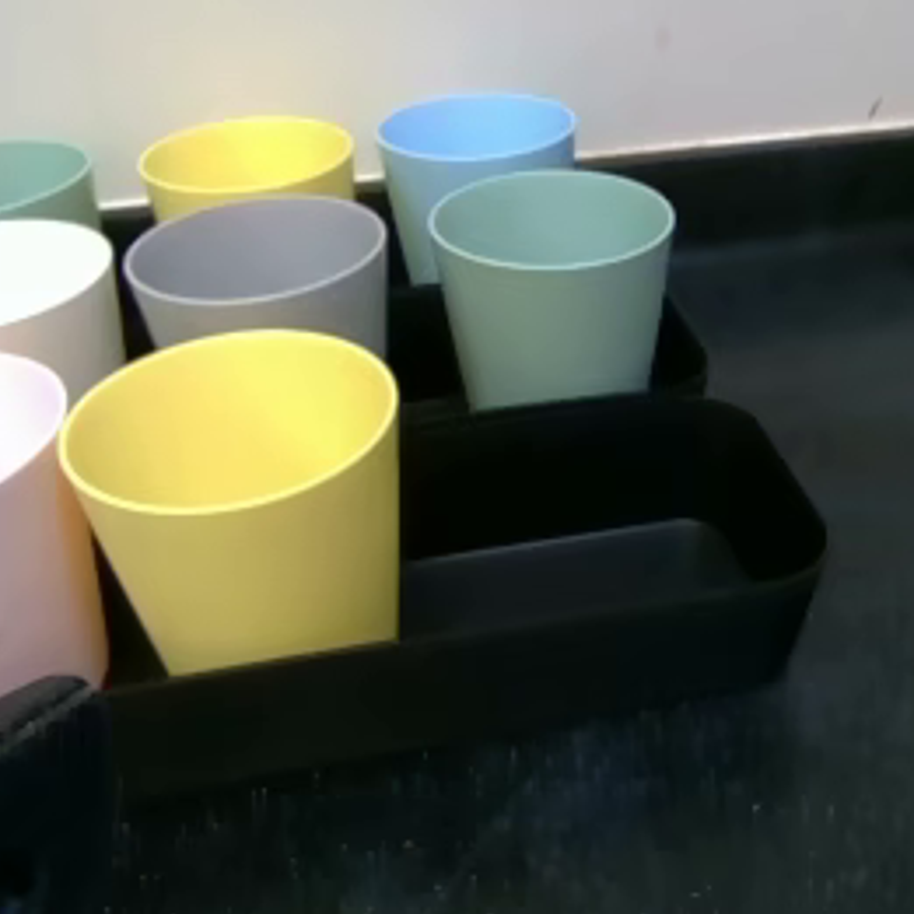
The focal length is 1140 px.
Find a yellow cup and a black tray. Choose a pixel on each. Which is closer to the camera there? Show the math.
Yellow cup: pixel (232, 439), depth ≈ 28.5 cm
Black tray: pixel (611, 534), depth ≈ 34.8 cm
Compare the depths: 28.5 < 34.8
Answer: yellow cup
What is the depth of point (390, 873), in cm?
25.2
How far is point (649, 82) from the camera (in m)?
0.48
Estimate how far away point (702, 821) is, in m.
0.26
